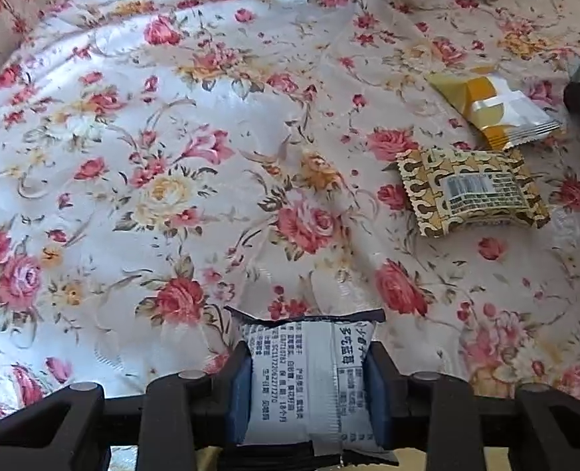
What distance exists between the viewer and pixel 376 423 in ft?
0.348

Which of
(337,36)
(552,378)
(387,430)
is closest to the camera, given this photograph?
(387,430)

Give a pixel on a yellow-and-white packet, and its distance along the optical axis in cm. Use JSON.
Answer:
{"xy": [499, 108], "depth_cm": 26.0}

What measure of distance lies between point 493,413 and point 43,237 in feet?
0.700

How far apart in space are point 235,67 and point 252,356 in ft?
0.678

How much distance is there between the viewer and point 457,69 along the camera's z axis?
11.76 inches

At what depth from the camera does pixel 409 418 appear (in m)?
0.094

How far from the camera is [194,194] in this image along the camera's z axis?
0.785 ft

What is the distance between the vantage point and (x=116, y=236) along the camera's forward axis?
22.6 centimetres

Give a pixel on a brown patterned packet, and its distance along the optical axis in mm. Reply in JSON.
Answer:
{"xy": [473, 194], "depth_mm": 220}

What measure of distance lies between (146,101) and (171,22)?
2.92 inches

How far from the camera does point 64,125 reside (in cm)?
26.0

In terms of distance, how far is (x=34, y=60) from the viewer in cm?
29.1

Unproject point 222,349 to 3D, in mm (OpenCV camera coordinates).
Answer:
(-28, 47, 199)

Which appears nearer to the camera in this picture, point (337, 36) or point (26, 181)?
point (26, 181)

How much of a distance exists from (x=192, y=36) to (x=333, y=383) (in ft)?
0.835

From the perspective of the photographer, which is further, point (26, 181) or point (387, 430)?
point (26, 181)

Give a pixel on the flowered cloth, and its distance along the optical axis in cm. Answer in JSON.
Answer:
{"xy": [111, 138], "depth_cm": 25.8}

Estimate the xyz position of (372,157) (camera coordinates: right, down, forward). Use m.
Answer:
(0.043, -0.041, 0.254)

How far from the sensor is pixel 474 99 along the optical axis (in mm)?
262
